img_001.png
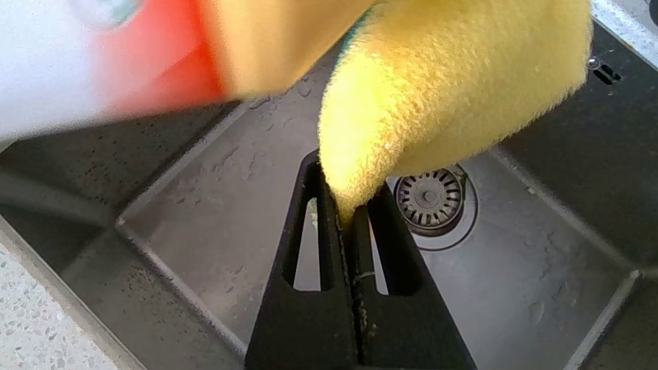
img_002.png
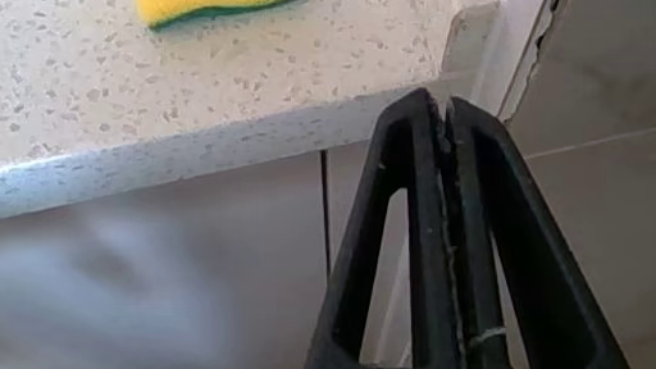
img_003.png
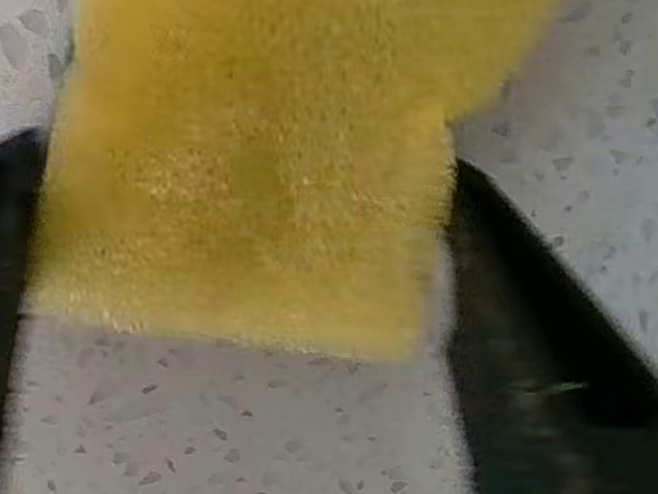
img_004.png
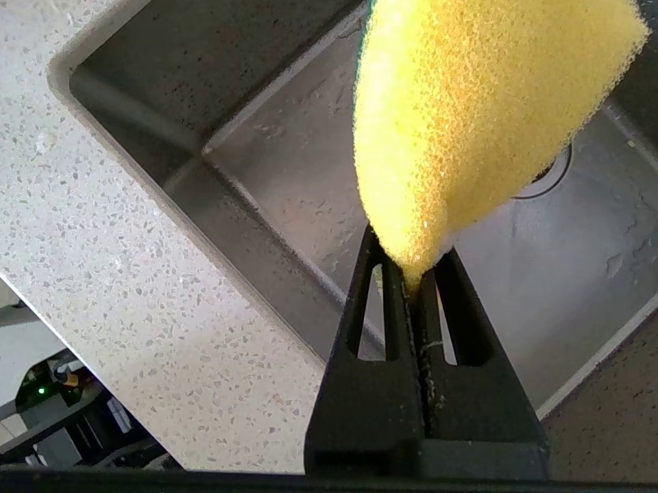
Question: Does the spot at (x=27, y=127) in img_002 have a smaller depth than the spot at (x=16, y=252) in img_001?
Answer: no

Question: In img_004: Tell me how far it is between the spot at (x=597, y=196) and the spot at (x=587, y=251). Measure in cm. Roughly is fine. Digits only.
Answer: 7

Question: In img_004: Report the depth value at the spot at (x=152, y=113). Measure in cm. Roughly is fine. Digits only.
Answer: 39

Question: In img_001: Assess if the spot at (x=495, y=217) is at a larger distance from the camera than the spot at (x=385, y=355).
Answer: yes

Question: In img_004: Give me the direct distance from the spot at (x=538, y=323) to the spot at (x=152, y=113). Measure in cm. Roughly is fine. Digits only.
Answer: 45

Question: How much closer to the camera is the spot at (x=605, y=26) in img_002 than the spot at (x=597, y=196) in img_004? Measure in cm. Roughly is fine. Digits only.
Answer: 25

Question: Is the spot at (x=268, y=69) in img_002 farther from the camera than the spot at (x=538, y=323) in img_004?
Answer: no

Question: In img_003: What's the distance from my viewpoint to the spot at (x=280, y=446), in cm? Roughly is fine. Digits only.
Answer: 16

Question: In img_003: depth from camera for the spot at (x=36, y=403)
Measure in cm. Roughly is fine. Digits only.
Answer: 15

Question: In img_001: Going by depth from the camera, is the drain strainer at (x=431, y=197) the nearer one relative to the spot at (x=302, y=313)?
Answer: no

